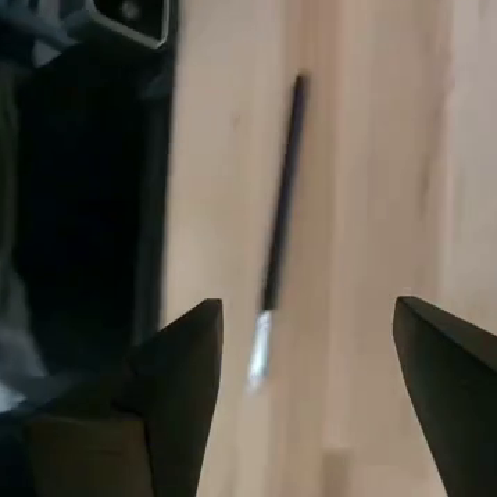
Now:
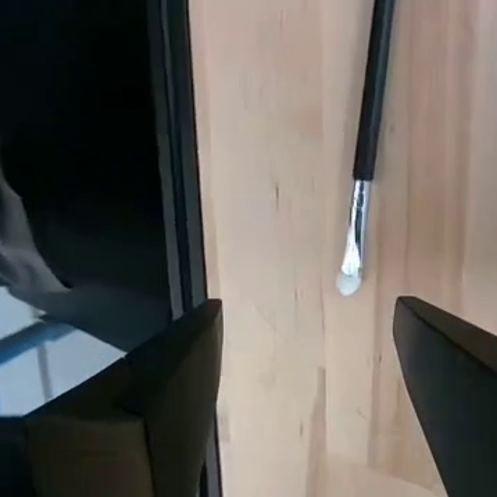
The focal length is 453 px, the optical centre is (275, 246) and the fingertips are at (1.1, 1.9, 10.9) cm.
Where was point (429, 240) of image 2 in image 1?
[308, 339]
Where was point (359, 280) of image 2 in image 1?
[262, 376]
